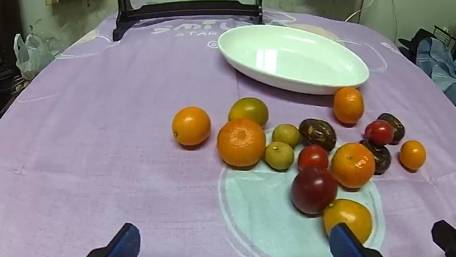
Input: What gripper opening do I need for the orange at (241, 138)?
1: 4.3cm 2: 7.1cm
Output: 1
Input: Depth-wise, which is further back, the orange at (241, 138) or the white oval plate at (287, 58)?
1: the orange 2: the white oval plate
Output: 2
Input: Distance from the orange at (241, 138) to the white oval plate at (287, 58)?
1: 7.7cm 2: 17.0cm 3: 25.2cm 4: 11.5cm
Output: 3
